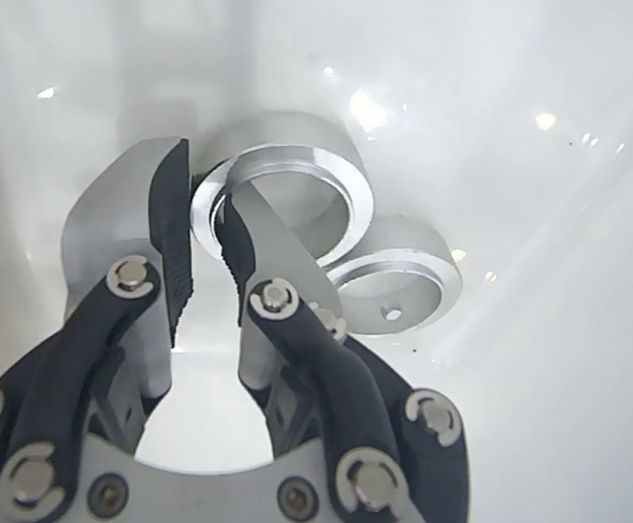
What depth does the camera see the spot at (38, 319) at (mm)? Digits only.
165
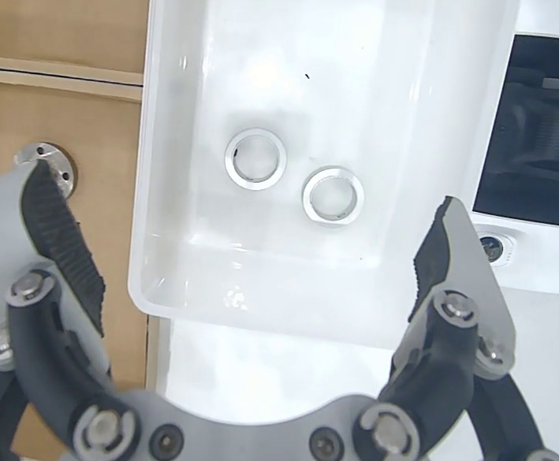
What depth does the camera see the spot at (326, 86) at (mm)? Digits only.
291
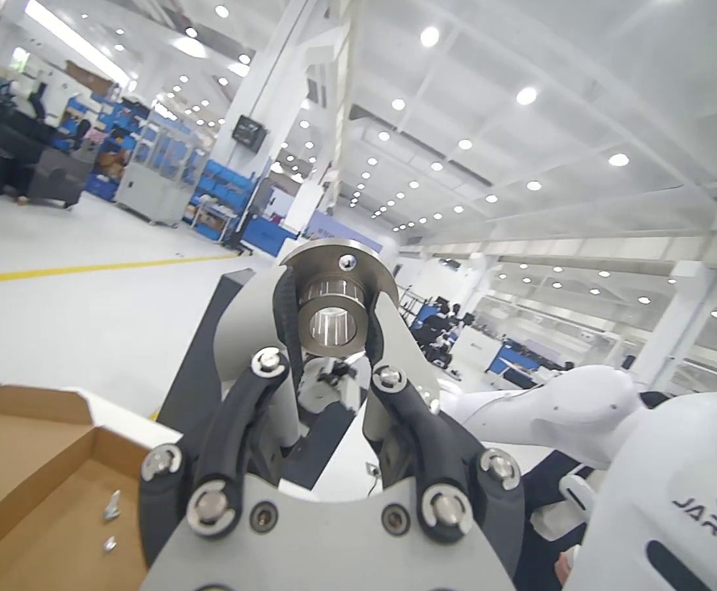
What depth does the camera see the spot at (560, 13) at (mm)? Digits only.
3757
